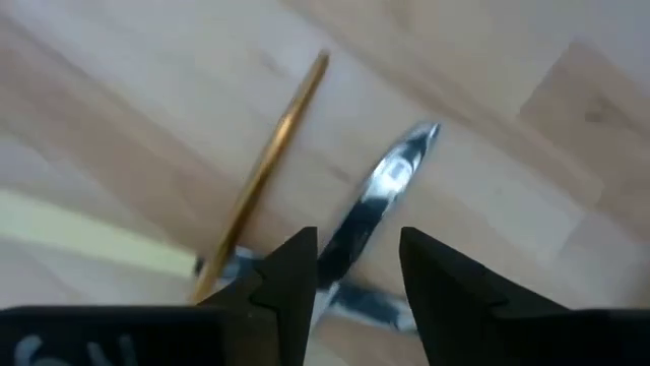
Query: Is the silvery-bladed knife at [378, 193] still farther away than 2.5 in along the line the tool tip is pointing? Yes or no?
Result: no
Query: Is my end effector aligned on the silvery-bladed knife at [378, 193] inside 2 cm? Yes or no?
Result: yes
